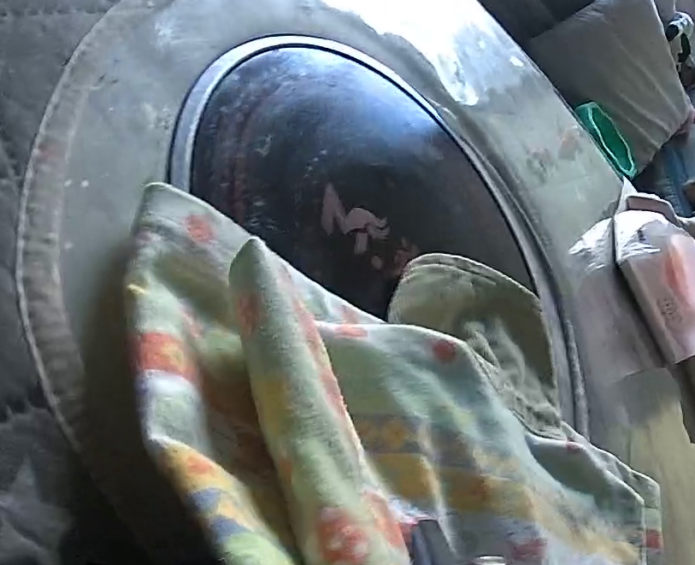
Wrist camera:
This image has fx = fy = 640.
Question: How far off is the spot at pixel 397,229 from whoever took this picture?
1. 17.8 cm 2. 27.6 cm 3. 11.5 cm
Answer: 2. 27.6 cm

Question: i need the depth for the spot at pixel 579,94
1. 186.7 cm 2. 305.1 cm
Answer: 1. 186.7 cm

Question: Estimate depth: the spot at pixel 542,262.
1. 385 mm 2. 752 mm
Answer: 1. 385 mm

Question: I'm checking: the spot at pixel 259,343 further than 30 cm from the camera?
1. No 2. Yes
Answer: 1. No

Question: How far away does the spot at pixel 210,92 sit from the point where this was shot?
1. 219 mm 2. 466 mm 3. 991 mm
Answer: 1. 219 mm

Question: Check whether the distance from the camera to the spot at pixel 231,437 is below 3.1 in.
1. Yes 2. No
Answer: 2. No

